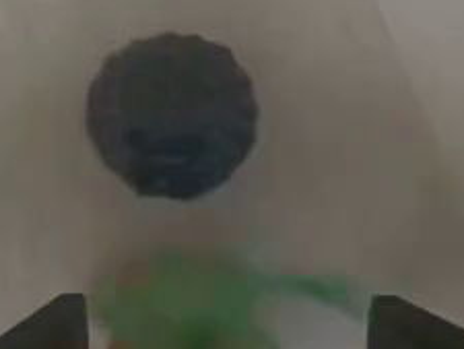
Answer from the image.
depth of the dark berry
[A] 20.9 cm
[B] 45.0 cm
[C] 9.7 cm
[C] 9.7 cm
Please work out how wide the dark berry is.
[A] 3.5 cm
[B] 2.5 cm
[B] 2.5 cm
